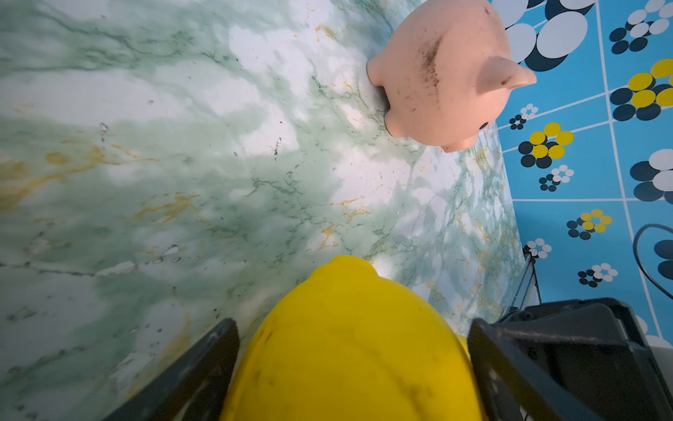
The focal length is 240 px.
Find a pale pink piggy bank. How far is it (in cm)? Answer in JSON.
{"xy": [445, 69], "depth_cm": 17.2}
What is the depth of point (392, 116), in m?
0.218
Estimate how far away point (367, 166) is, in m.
0.198
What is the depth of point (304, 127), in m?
0.159
